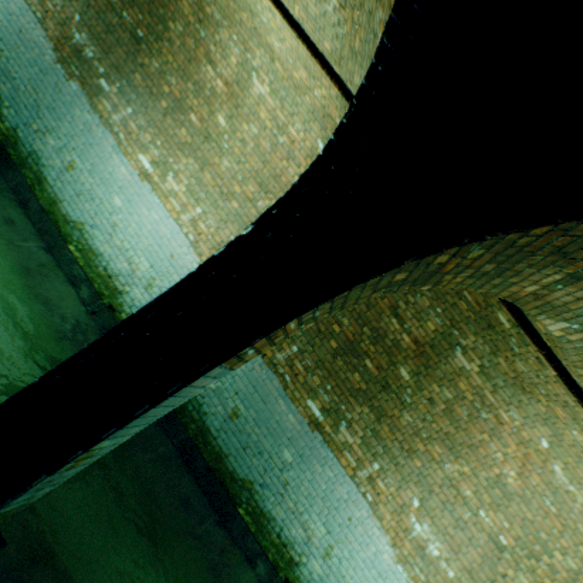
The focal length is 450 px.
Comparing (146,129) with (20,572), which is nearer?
(20,572)

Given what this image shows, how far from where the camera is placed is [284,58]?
607 centimetres

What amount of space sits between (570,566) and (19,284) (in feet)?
28.0

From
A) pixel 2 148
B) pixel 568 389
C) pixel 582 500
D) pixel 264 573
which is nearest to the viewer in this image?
pixel 568 389

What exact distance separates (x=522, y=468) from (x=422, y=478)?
145 cm

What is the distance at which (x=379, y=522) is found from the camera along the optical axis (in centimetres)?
656

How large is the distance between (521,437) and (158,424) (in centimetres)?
517

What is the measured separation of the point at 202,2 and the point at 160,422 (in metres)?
6.43

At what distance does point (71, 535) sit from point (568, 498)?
581 centimetres

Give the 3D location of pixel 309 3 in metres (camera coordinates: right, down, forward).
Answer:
(0.22, -2.97, 4.90)

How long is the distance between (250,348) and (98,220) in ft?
21.2

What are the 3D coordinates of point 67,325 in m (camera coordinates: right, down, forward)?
(-3.23, 0.52, 6.85)

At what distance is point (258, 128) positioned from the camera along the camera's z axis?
7.33m

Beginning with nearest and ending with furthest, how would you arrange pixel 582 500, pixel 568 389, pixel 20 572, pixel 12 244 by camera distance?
pixel 20 572
pixel 568 389
pixel 582 500
pixel 12 244

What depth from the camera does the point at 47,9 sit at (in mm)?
8784

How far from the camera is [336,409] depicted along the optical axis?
6.94 m

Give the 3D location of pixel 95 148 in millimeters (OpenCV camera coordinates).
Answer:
(-3284, -2401, 8164)

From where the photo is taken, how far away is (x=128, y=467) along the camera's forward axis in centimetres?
587

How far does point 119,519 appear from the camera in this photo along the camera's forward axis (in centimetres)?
518

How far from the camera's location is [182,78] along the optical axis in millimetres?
7995

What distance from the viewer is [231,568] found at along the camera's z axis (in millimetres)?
6145

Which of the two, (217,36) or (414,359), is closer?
(414,359)
